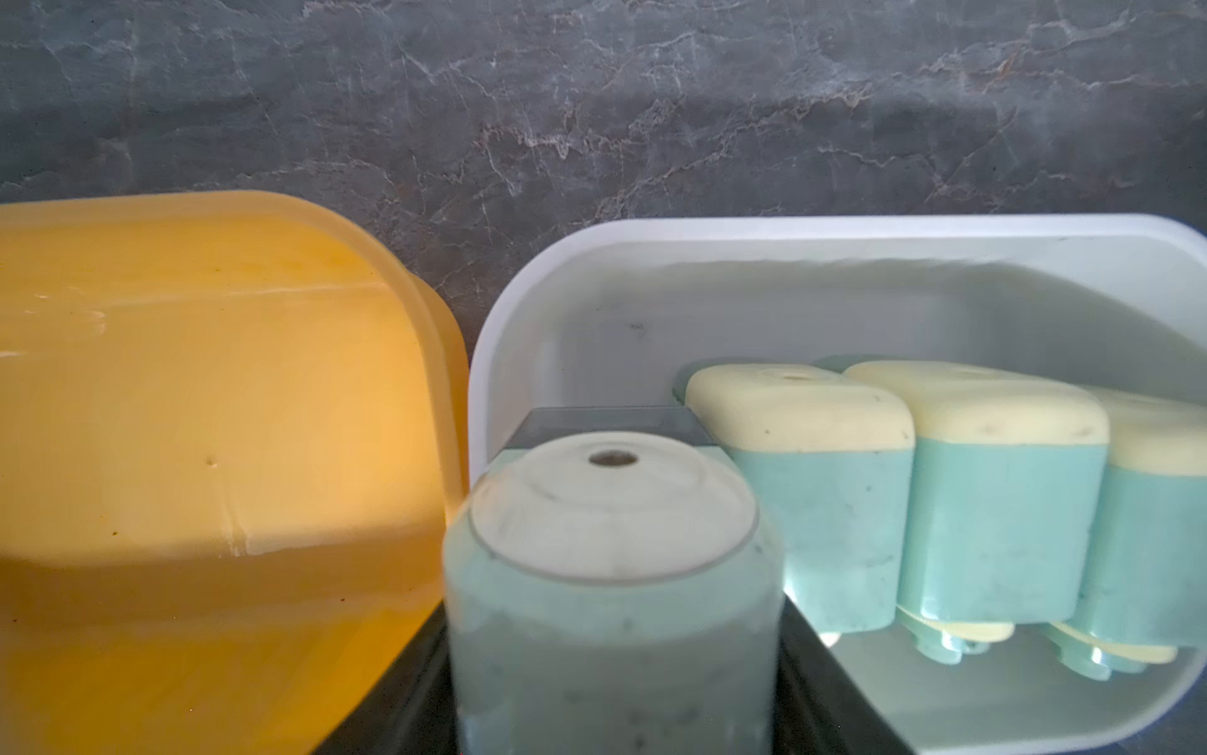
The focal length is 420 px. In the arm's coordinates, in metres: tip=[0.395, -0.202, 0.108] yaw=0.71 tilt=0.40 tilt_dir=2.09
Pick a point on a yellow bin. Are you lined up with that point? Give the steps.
Yellow bin: at (232, 363)
Where the gripper would land: (592, 472)
Offset right in the picture ≈ -0.147 m
Offset up in the picture ≈ 0.046 m
Picture right, in the arm's axes = (cos(yaw), sin(yaw)) = (cos(0.71), sin(0.71)) = (0.758, 0.652)
Picture up, in the arm's axes = (-sin(yaw), cos(yaw)) = (-0.652, 0.758)
Move = offset right × picture right + offset up × picture up = -0.147 × (0.758, 0.652) + 0.046 × (-0.652, 0.758) = (-0.141, -0.061) m
Goal = tip + move = (0.395, -0.202) + (-0.141, -0.061) = (0.254, -0.263) m
Length of the move = √((-0.141)² + (-0.061)²) = 0.154 m
Lined up (within 0.02 m)? 0.154 ≥ 0.02, so no
